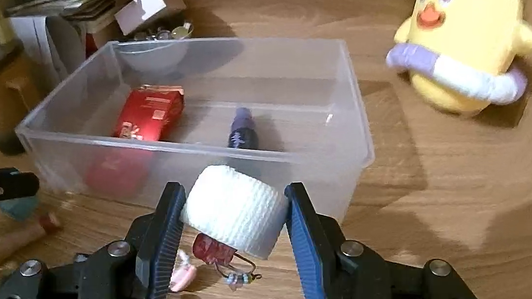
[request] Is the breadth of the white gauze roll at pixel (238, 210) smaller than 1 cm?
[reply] No.
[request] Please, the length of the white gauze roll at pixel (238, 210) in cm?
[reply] 3.5
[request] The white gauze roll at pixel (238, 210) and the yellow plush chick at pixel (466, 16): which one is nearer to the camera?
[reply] white gauze roll
